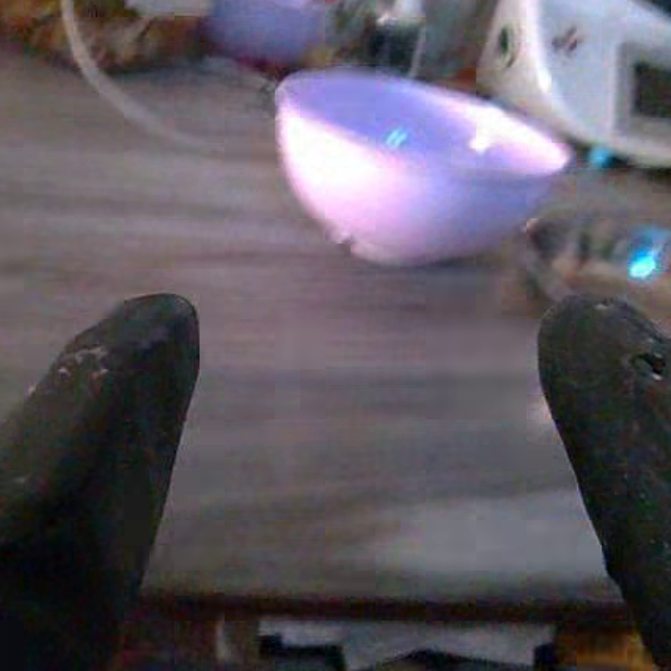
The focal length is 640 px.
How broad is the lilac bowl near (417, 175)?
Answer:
roughly 12.4 centimeters
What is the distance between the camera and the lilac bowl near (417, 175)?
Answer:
I'd estimate 27.0 centimeters.
